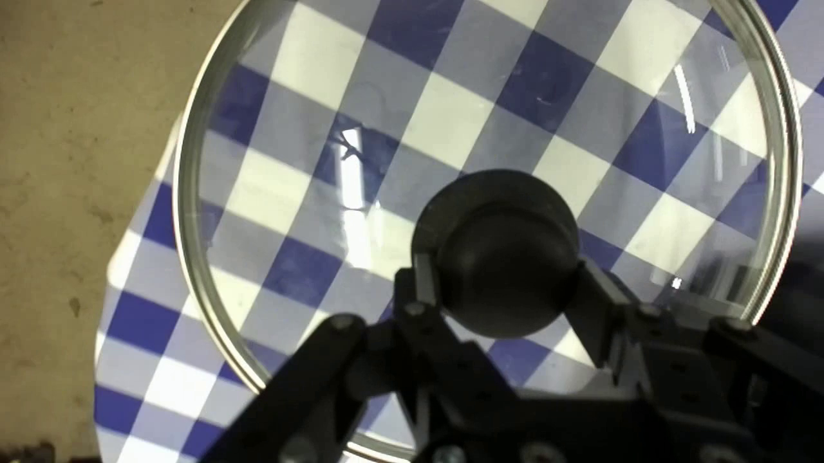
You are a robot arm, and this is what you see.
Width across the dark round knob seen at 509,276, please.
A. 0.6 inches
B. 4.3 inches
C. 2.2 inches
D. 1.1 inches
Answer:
C
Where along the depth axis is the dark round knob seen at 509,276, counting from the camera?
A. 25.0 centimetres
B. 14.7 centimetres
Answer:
B
